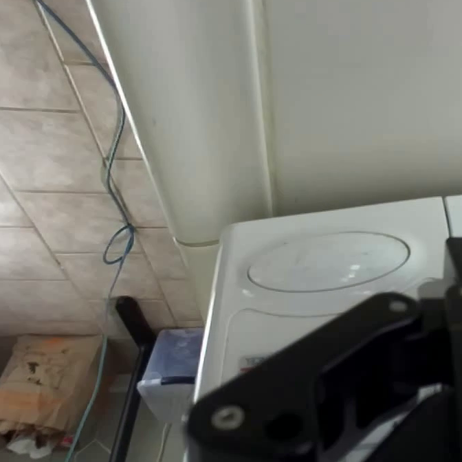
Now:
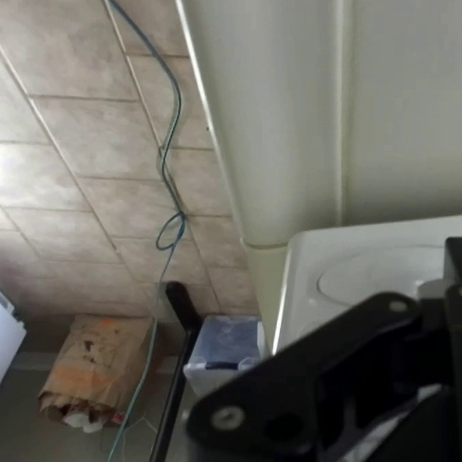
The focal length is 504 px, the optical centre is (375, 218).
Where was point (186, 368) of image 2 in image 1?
[140, 385]
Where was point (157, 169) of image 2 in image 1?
[102, 181]
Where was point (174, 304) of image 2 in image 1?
[125, 319]
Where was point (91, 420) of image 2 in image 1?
[39, 445]
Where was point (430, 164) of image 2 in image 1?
[356, 156]
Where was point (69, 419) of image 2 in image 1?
[13, 445]
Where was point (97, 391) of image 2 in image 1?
[45, 414]
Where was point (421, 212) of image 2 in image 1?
[351, 203]
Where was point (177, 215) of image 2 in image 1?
[125, 227]
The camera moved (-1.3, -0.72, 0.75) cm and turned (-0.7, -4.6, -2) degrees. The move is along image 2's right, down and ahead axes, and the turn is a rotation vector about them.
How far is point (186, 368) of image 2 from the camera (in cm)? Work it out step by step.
Same point in image 1: (140, 385)
Lens distortion: small
Without the rotation = (140, 385) rotated by (0.7, 4.6, 2) degrees = (183, 365)
Disparity in x = 183 - 186 = -3 px, too small to triangulate
Estimated depth ≈ 207.4 cm
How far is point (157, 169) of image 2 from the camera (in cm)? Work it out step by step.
Same point in image 1: (102, 181)
Lens distortion: small
Without the rotation = (102, 181) rotated by (0.7, 4.6, 2) degrees = (153, 168)
Disparity in x = 153 - 157 = -4 px, too small to triangulate
Estimated depth ≈ 153.4 cm
